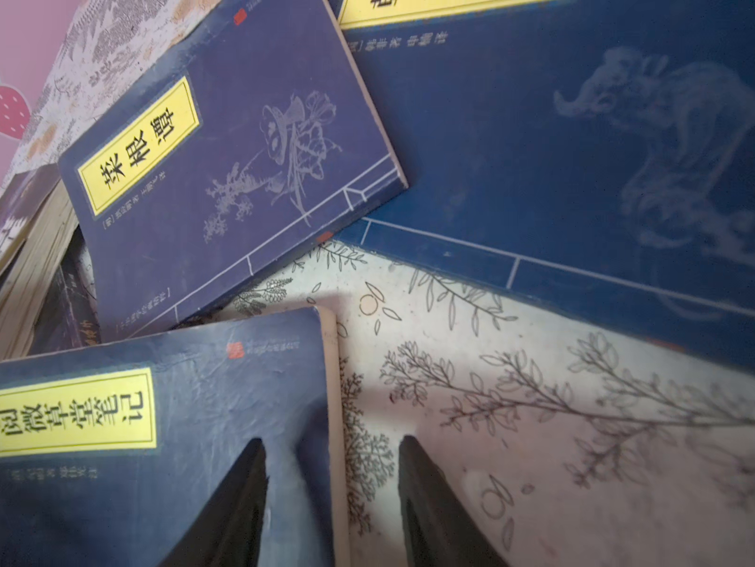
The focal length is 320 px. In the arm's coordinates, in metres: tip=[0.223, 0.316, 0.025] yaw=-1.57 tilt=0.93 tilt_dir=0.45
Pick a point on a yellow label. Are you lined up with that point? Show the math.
Yellow label: pixel (90, 412)
Going straight down, the gripper lands at: (330, 457)
Offset right in the picture: about -0.106 m
Offset up in the picture: about 0.010 m
Picture right, in the arm's axes = (cos(yaw), sin(yaw)) = (cos(-1.57), sin(-1.57)) = (0.001, -1.000)
Picture up, in the arm's axes = (-sin(yaw), cos(yaw)) = (1.000, 0.001)
Move = offset right * picture right + offset up * picture up = -0.106 * (0.001, -1.000) + 0.010 * (1.000, 0.001) = (0.010, 0.106) m
New position = tip + move = (0.223, 0.316) + (0.010, 0.106) = (0.233, 0.422) m
Distance to move = sqrt(0.010^2 + 0.106^2) = 0.106 m
Lined up (within 0.02 m)? 0.106 >= 0.02, so no
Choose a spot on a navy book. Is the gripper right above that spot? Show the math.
Navy book: pixel (588, 126)
Going straight down, the gripper lands at: (330, 457)
Offset right in the picture: about 0.080 m
Offset up in the picture: about 0.081 m
Picture right, in the arm's axes = (cos(yaw), sin(yaw)) = (cos(-1.57), sin(-1.57)) = (0.001, -1.000)
Picture up, in the arm's axes = (-sin(yaw), cos(yaw)) = (1.000, 0.001)
Move = offset right * picture right + offset up * picture up = 0.080 * (0.001, -1.000) + 0.081 * (1.000, 0.001) = (0.081, -0.080) m
New position = tip + move = (0.223, 0.316) + (0.081, -0.080) = (0.304, 0.236) m
Distance to move = sqrt(0.081^2 + (-0.080)^2) = 0.114 m
Lined up (within 0.02 m)? 0.114 >= 0.02, so no
